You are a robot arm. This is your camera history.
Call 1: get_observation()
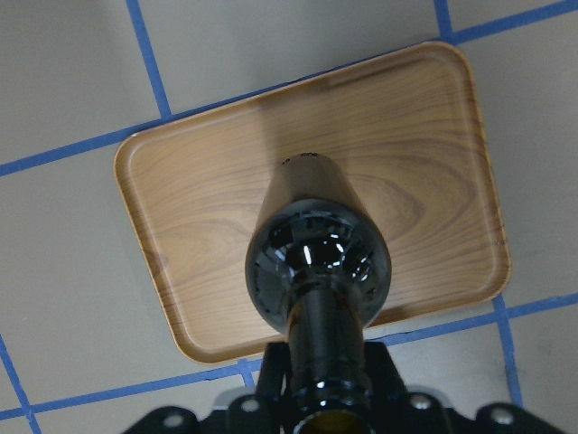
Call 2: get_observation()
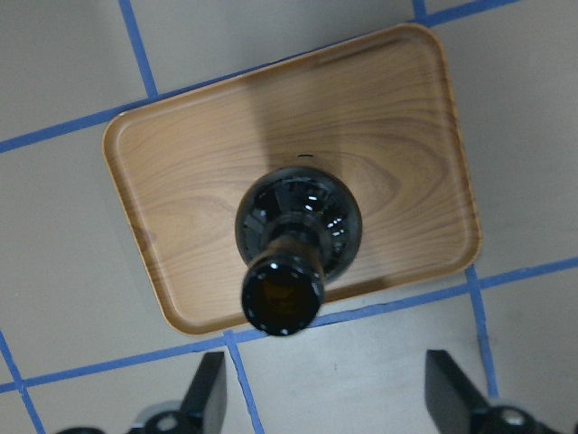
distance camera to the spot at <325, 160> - 15 inches
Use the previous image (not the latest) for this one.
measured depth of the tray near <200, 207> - 15 inches
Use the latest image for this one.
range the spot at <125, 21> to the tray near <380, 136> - 10 inches
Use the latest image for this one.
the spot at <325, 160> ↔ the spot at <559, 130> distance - 8 inches
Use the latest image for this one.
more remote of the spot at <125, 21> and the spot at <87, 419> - the spot at <87, 419>
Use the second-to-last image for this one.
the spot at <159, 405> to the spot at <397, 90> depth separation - 3 inches
